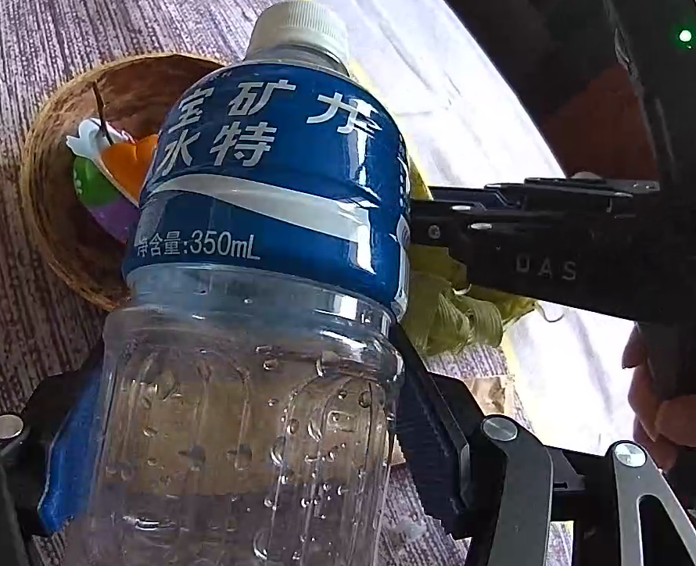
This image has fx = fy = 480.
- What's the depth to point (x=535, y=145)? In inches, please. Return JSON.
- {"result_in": 14.2}
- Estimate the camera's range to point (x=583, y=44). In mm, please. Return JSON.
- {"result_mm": 696}
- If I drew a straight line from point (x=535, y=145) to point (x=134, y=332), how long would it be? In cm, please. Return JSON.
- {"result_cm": 36.0}
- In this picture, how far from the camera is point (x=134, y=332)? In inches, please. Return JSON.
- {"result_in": 3.2}
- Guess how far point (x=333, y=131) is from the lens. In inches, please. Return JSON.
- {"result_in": 3.3}
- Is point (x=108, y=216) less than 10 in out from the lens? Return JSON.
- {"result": true}
